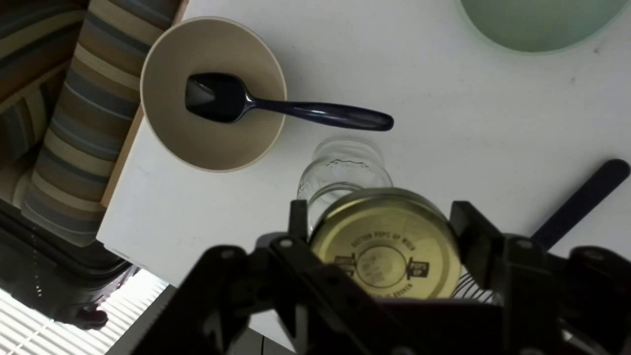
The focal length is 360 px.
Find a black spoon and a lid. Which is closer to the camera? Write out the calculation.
Black spoon: pixel (296, 107), depth ≈ 31.9 cm
Lid: pixel (382, 266), depth ≈ 15.0 cm
Compare the depths: 15.0 < 31.9
Answer: lid
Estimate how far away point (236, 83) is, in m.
0.37
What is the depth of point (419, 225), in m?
0.15
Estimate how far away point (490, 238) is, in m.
0.13
